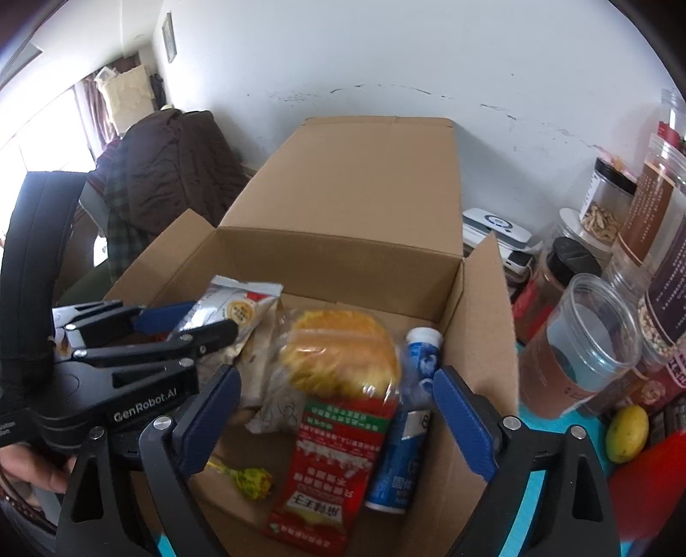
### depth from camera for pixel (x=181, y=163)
0.551 metres

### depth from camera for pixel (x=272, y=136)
0.669 metres

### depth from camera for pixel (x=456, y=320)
0.177 metres

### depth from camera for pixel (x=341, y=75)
0.370 metres

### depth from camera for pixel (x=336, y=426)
0.148 metres

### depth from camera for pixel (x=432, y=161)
0.243 metres

